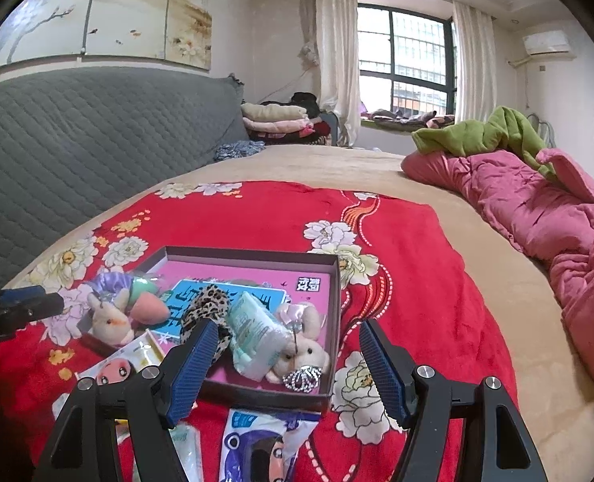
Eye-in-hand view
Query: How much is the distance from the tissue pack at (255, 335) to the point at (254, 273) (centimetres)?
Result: About 18.0 cm.
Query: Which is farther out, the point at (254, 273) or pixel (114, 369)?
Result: The point at (254, 273).
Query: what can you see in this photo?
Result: there's an open box with plush toys and packets, a red floral cloth on a bed, a grey headboard, a pink quilt, a green blanket, folded bedding, a curtained window and a wall air conditioner.
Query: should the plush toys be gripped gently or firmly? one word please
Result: gently
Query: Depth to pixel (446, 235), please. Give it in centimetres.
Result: About 49.9 cm.
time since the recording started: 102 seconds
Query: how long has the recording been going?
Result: it's been going for 102 seconds.
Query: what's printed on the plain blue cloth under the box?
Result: the cloth under the box isn't plain blue, it's red with big pale flowers on it.
